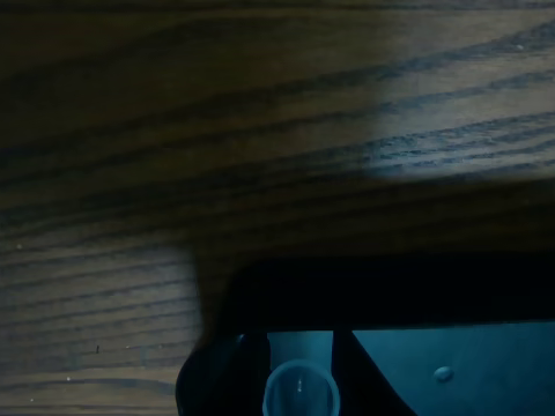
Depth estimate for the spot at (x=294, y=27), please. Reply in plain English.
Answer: 10.0cm.
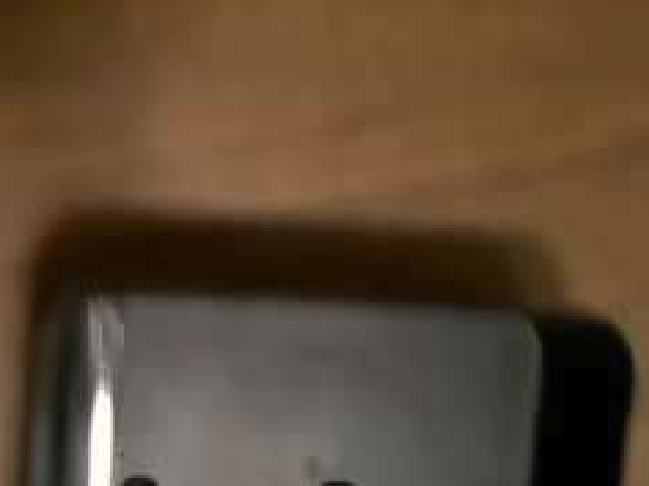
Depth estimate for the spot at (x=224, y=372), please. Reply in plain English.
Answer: 29.8cm.
